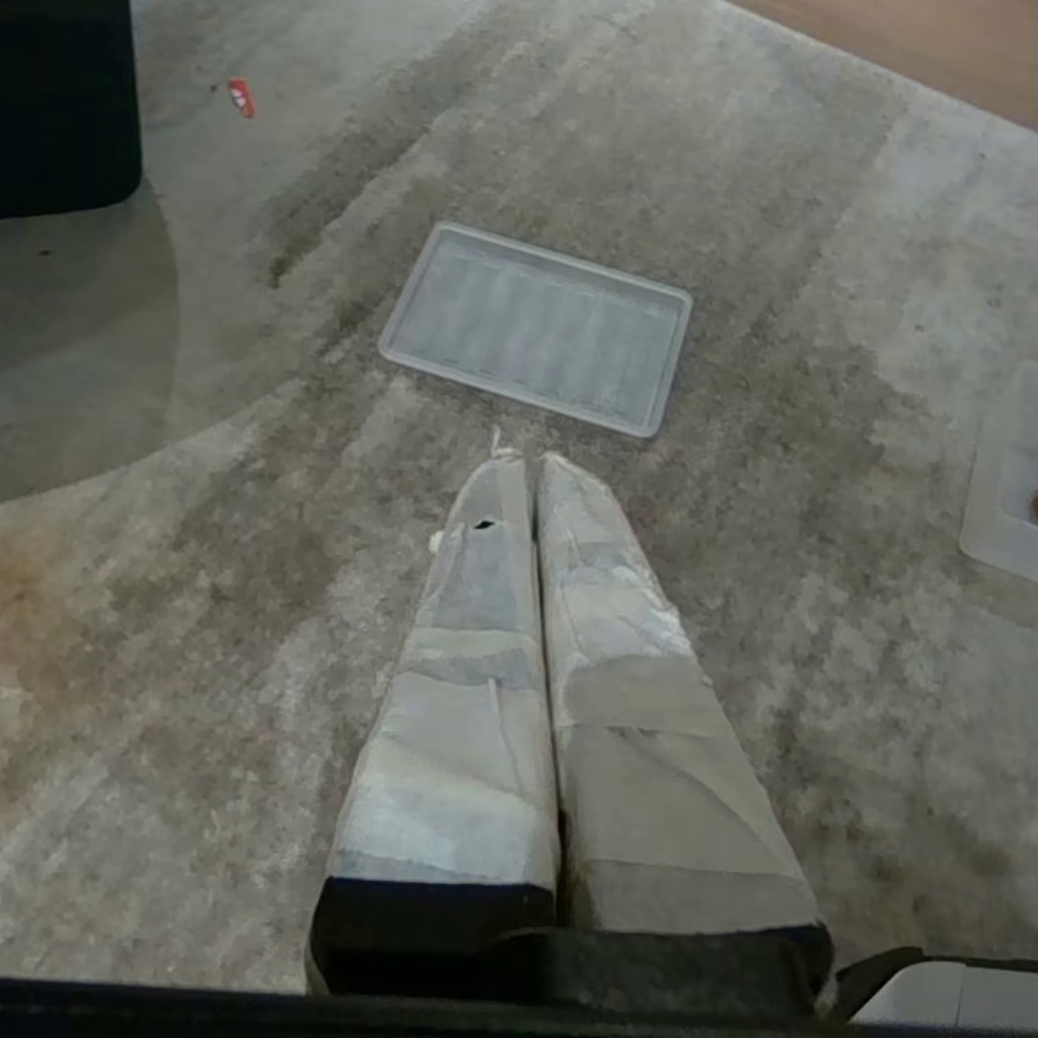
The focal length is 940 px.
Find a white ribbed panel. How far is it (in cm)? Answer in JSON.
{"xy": [535, 327], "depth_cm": 90.2}
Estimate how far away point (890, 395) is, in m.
0.890
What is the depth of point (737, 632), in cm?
76.6
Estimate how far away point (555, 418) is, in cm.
85.6
